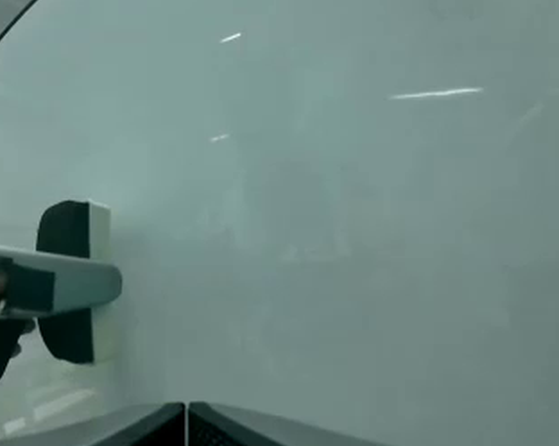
Question: Checking: how far is the whiteboard @ column 411, row 171 from my camera right now (inches)? Round it. Digits only.
Answer: 6

Question: Is the eraser @ column 68, row 228 more remote from the camera than the spot at pixel column 133, row 251? (yes/no)
Answer: No

Question: The spot at pixel column 402, row 221 is how far from the camera (inches)? Round it. Digits only.
Answer: 6

